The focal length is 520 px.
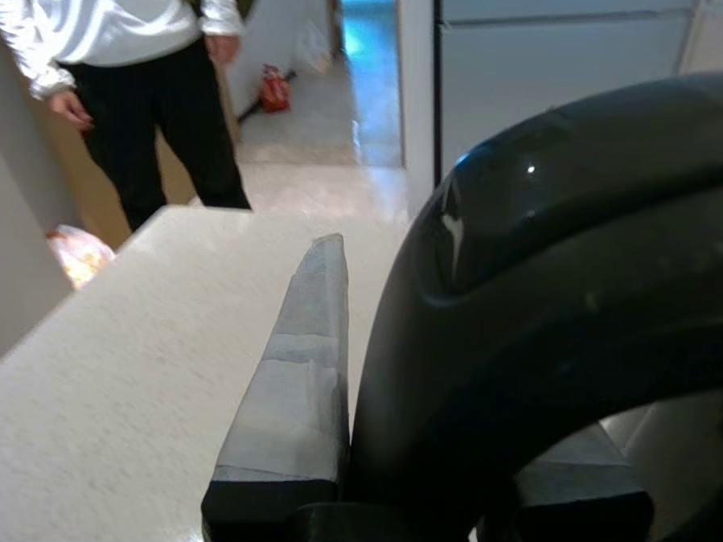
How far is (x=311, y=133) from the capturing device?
10.949 feet

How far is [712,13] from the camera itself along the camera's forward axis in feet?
4.906

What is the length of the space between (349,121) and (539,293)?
11.451 ft

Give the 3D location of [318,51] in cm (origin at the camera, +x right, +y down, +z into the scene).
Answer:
(-34.7, -177.2, 425.9)

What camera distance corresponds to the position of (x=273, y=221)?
60.4 cm

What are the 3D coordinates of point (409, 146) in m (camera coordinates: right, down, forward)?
(0.174, -0.452, 1.928)

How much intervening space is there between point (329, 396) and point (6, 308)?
66.22 inches

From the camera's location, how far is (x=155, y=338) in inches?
17.76

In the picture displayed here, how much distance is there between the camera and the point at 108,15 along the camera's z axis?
1.248 meters

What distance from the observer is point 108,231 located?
2.017m

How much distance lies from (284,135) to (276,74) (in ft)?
2.002

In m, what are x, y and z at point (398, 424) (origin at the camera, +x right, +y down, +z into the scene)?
(0.005, 0.021, 0.071)

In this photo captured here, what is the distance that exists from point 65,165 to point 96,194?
14.0 centimetres

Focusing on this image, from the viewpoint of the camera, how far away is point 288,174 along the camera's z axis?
292.7cm

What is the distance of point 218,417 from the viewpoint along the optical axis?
37.6cm

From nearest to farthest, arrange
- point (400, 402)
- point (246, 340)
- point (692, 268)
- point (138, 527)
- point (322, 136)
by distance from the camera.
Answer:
point (692, 268)
point (400, 402)
point (138, 527)
point (246, 340)
point (322, 136)

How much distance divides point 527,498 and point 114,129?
60.93 inches

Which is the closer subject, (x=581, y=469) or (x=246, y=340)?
(x=581, y=469)

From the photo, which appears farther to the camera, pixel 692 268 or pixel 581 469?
pixel 581 469

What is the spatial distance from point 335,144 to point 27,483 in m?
2.965

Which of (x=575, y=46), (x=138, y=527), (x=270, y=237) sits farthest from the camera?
(x=575, y=46)

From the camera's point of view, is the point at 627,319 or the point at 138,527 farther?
the point at 138,527

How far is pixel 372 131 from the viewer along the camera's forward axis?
127.95 inches
